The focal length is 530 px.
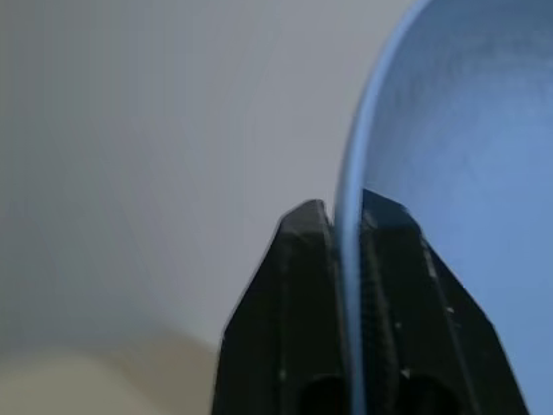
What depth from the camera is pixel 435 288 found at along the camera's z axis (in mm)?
69

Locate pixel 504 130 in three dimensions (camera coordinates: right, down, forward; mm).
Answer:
(58, -19, 131)

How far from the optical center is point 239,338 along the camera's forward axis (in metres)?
0.063

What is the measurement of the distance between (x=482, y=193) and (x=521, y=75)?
0.120 feet

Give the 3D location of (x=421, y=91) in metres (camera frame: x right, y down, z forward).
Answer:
(0.033, -0.026, 0.119)

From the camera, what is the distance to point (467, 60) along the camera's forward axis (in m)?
0.126

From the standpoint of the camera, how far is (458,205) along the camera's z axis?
0.123 metres

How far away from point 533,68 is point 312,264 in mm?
105

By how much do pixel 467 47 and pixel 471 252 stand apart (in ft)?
0.162

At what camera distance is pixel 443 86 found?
12.3 cm

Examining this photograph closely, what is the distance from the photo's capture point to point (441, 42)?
118mm

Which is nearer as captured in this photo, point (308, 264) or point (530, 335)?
point (308, 264)

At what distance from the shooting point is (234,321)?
0.064m

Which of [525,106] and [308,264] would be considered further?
[525,106]

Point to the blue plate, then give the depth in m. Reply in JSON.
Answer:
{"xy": [533, 236], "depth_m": 0.129}

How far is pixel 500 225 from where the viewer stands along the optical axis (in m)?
0.126
